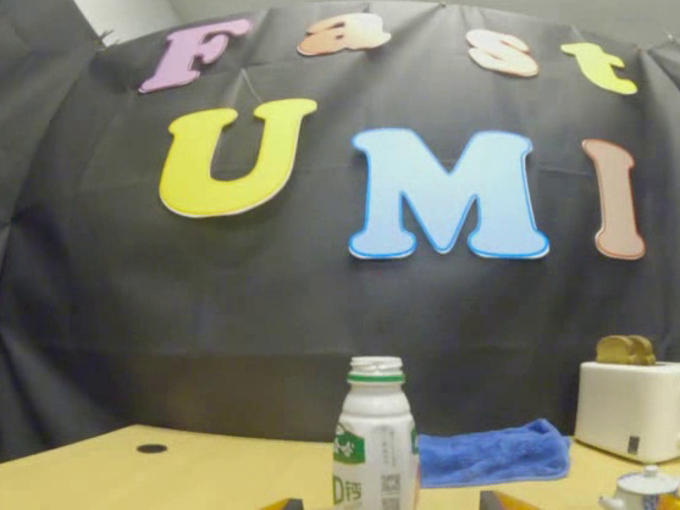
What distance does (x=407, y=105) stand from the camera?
2.459ft

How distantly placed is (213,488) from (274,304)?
0.36 m

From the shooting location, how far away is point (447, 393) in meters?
0.59

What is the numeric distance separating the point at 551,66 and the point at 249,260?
2.968 ft

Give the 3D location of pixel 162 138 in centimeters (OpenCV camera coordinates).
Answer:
(-39.5, -31.3, 77.1)

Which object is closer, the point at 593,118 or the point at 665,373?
the point at 665,373

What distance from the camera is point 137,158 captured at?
0.76 metres

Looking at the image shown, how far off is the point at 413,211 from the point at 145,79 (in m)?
0.83

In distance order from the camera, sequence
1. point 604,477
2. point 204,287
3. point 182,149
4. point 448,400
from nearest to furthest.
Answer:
point 604,477, point 448,400, point 204,287, point 182,149

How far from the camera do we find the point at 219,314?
2.150 feet

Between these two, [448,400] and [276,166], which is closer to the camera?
[448,400]

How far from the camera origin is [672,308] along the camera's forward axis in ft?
2.00

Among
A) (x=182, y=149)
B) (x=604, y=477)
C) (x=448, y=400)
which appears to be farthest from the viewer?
(x=182, y=149)

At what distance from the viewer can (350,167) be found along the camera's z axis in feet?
2.33

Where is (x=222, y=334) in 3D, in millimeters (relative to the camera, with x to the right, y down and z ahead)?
(-209, 152, 646)

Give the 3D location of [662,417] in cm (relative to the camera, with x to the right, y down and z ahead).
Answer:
(44.0, 22.7, 34.3)

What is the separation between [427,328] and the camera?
0.62 metres

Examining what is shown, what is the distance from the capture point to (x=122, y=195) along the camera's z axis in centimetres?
73.8

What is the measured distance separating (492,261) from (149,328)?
64.5 centimetres

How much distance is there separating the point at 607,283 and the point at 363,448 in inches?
26.38

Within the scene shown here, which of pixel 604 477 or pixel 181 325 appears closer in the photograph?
pixel 604 477

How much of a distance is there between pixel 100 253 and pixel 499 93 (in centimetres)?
93.6

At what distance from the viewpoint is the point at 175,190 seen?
0.73 metres
